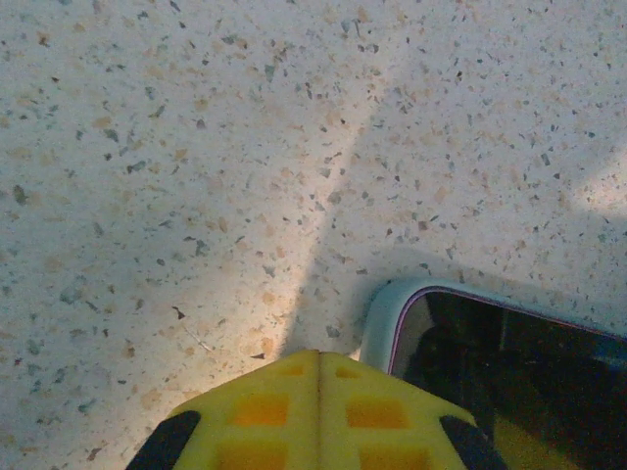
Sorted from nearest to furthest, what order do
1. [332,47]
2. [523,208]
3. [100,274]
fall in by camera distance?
[100,274] < [332,47] < [523,208]

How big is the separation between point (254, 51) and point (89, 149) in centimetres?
4.5

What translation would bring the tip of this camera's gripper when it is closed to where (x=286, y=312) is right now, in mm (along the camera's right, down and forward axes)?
(-8, -15, 2)

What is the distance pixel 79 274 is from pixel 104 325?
0.012 meters

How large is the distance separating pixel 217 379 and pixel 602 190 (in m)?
0.153

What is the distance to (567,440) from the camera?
0.111 meters

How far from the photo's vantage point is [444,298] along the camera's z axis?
9.9 centimetres

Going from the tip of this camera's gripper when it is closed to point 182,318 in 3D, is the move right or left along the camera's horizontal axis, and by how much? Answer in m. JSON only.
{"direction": "left", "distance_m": 0.031}

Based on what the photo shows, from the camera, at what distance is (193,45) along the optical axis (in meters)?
0.089

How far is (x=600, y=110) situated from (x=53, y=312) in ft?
0.619

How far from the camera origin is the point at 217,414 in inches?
2.49

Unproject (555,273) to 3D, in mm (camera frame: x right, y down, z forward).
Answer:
(85, 14, 132)

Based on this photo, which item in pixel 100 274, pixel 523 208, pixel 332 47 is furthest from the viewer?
pixel 523 208

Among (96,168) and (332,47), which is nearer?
(96,168)

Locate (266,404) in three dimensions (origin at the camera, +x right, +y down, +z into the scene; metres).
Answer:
(-0.009, 0.032, 0.070)

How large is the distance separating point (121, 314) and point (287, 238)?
0.041 metres

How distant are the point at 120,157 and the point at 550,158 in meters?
0.136

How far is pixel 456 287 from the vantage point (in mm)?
101

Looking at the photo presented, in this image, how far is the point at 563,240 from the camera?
5.29 inches

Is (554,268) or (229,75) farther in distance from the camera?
(554,268)

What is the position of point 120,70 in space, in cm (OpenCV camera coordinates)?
(-4.2, -3.6, 8.3)

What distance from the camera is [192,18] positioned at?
89 millimetres

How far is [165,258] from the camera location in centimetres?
8.5

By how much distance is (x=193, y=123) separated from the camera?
0.088 m

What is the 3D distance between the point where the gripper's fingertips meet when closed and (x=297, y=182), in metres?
0.048

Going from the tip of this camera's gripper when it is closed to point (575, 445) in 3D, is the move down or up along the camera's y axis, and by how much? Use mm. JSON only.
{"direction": "down", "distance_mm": 28}

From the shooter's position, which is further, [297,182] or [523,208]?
[523,208]
